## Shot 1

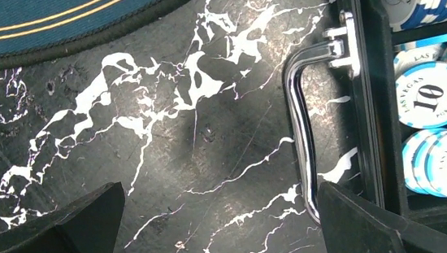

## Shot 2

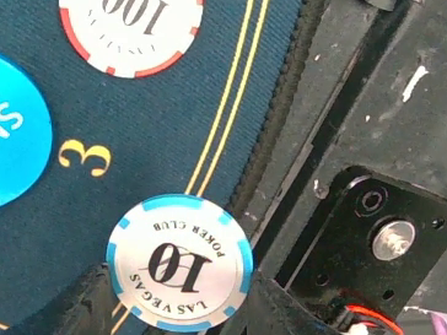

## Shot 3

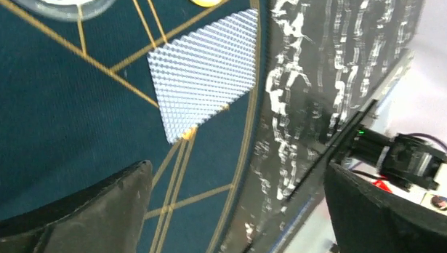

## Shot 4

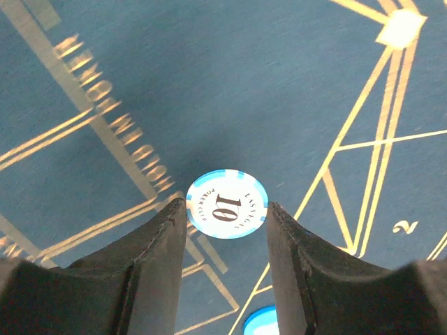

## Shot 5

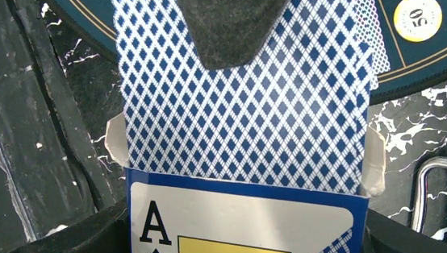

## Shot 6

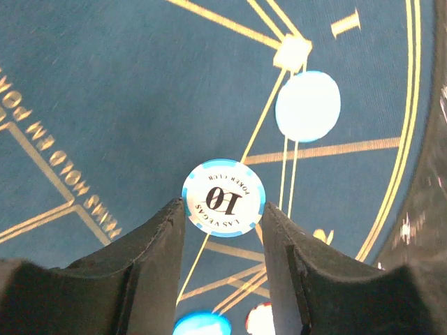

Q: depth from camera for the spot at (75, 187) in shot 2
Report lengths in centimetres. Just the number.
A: 17.1
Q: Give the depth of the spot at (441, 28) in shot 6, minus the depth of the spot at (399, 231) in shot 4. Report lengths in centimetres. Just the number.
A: -4.7
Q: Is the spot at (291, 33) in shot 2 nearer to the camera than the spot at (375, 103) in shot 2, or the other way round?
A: spot at (291, 33) in shot 2
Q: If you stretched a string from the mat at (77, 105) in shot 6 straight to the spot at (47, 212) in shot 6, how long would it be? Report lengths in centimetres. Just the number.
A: 7.9
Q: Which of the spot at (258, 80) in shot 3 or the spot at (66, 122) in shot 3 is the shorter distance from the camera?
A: spot at (66, 122) in shot 3
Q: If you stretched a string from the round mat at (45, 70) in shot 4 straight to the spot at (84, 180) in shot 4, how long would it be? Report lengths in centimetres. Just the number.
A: 6.2
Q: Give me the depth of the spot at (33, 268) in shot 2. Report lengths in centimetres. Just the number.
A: 17.9
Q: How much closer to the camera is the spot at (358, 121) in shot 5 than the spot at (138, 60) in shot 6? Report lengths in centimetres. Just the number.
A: 8.3
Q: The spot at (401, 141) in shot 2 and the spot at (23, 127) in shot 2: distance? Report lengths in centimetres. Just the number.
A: 14.6
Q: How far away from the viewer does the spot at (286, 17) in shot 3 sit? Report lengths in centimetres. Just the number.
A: 25.7
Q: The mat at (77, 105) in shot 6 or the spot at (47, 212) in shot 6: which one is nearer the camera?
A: mat at (77, 105) in shot 6
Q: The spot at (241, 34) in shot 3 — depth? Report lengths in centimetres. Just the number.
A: 21.4
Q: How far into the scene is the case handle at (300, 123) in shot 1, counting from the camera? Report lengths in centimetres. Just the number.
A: 21.1
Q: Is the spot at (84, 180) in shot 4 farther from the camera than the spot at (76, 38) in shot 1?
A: No
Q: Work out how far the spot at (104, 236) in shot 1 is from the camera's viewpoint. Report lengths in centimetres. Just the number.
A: 12.4
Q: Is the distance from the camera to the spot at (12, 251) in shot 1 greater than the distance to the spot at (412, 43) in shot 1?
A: No
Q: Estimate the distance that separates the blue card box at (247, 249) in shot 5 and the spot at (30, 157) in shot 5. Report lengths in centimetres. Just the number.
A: 34.1
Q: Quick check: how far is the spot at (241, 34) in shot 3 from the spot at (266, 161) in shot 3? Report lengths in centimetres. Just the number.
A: 16.0
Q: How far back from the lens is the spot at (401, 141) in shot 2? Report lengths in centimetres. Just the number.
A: 22.1
